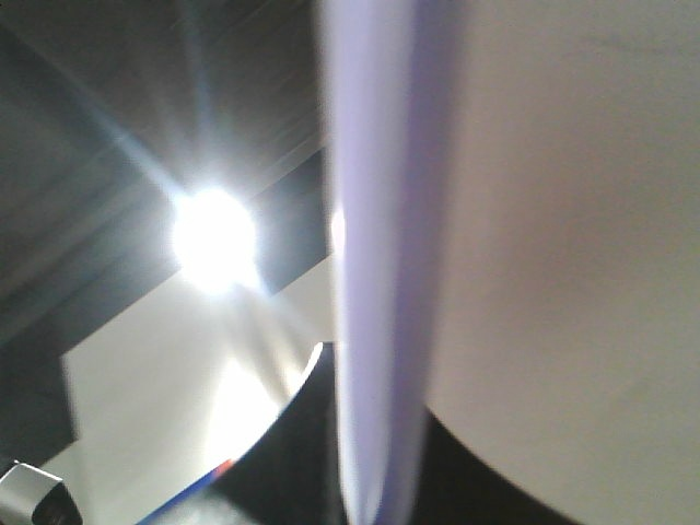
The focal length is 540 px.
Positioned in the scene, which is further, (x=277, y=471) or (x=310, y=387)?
(x=310, y=387)

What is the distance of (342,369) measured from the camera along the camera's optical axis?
0.331 ft

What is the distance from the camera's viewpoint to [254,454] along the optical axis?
74 millimetres

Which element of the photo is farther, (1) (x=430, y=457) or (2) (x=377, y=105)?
(1) (x=430, y=457)

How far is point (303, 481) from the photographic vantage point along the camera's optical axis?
6.7cm

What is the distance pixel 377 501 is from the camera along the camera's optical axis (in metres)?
0.07

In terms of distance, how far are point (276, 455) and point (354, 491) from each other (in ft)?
0.16

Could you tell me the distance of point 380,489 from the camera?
0.229 feet

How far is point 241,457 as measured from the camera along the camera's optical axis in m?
0.07

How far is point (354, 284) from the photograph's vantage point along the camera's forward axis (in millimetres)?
62

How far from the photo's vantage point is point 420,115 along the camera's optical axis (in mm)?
62

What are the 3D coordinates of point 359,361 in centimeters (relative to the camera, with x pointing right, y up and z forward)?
(0.2, -2.3, 10.4)

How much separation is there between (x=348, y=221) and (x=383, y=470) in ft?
0.11

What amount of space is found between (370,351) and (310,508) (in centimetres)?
5.0

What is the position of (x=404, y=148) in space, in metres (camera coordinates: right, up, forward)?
(0.006, 0.011, 0.059)

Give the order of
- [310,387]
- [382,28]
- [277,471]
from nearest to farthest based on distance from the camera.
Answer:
[382,28] → [277,471] → [310,387]

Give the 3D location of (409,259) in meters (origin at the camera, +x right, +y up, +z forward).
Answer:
(0.007, -0.002, 0.064)

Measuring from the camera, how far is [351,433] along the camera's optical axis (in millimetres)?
108

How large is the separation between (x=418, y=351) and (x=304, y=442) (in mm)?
21

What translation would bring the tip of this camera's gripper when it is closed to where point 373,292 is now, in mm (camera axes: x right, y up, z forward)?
(3, 25, -59)

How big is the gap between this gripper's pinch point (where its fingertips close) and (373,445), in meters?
0.04

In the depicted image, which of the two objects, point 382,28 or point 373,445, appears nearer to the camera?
point 382,28

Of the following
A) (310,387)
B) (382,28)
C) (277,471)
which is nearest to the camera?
(382,28)

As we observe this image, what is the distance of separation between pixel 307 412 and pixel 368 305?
0.03 metres
